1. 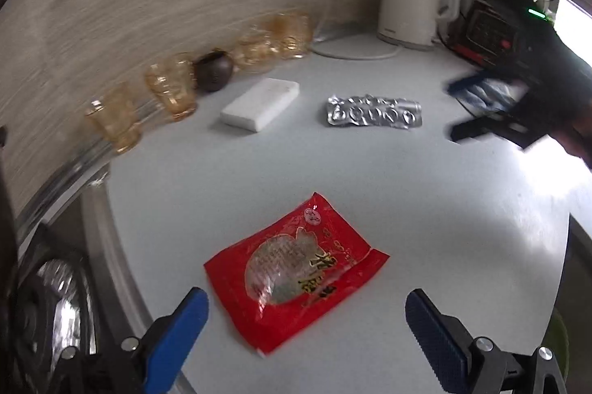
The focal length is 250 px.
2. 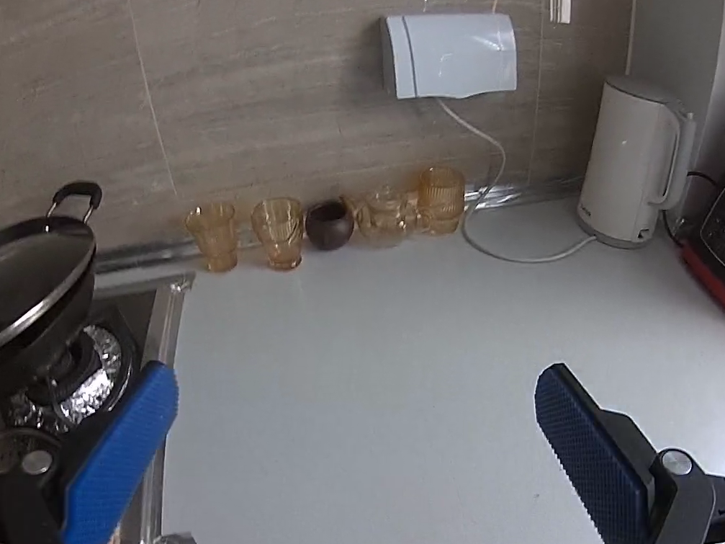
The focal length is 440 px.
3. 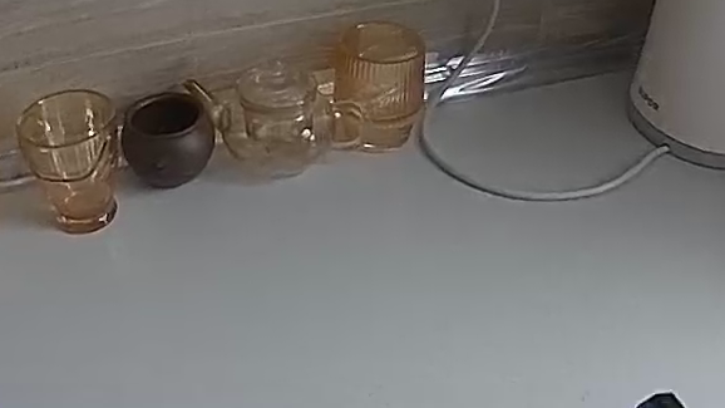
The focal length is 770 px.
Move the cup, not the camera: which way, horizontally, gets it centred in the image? right
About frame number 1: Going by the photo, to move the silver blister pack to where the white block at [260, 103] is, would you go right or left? left
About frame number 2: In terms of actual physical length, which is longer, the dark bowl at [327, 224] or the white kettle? the white kettle
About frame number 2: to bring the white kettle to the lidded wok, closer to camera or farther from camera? closer
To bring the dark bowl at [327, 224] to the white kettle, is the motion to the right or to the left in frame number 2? right
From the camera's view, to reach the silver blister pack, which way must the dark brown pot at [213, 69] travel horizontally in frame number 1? right
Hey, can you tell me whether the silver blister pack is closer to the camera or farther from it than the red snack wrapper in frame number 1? farther
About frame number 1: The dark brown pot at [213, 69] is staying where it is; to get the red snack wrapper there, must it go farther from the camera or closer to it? farther
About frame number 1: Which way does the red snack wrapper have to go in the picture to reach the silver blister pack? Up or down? up
